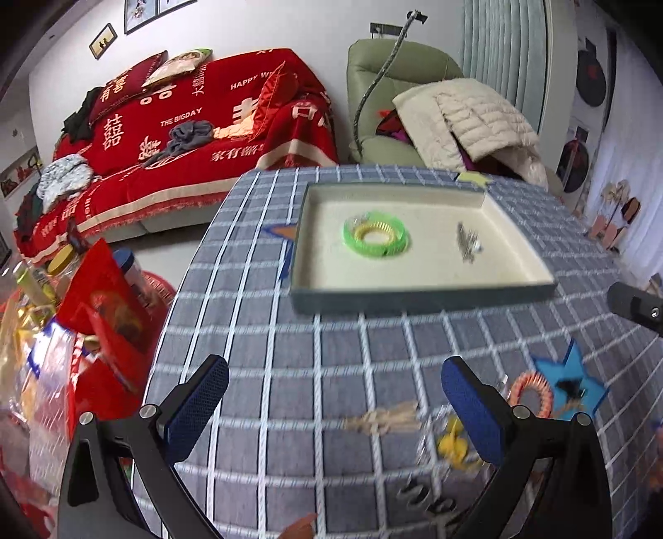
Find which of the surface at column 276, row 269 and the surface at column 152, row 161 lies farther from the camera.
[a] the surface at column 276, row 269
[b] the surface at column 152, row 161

[b] the surface at column 152, row 161

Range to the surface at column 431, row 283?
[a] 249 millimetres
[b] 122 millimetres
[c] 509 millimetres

[a] 249 millimetres

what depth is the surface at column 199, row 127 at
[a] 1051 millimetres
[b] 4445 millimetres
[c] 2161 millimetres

[a] 1051 millimetres

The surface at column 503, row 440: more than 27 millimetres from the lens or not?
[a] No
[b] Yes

[b] Yes

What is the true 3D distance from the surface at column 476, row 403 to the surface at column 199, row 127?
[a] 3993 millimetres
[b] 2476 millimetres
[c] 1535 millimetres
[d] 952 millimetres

[c] 1535 millimetres

